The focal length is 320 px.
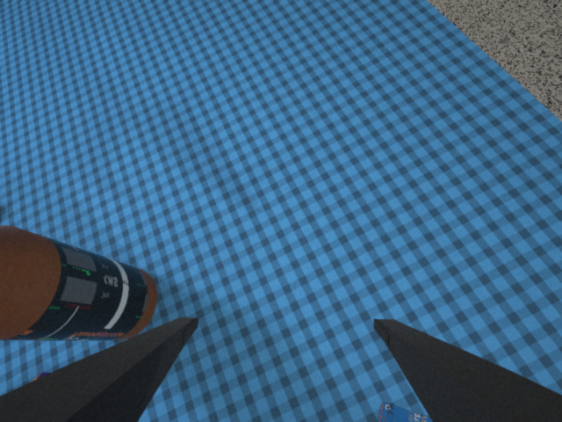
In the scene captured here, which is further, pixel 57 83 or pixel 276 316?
pixel 57 83

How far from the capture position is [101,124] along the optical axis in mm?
371

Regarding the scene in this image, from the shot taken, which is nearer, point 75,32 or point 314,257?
point 314,257

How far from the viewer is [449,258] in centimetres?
24.4

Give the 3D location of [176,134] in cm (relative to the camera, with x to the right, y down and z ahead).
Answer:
(-11.0, -8.0, 34.3)

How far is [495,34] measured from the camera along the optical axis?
1.278 meters

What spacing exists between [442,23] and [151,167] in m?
0.328

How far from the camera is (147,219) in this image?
0.312m

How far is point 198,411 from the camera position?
0.241 meters

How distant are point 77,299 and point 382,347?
204mm

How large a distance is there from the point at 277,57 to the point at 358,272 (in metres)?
0.246

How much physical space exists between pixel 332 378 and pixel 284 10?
383mm

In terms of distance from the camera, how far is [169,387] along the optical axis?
0.251 m

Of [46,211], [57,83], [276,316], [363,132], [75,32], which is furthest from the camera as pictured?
[75,32]

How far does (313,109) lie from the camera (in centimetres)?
31.9

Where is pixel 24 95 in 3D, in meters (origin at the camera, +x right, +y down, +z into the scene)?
(-0.332, -0.149, 0.420)

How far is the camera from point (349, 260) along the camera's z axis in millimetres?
259

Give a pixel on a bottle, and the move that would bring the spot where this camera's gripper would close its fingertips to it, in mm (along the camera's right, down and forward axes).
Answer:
(68, 292), offset (-128, -2, 47)
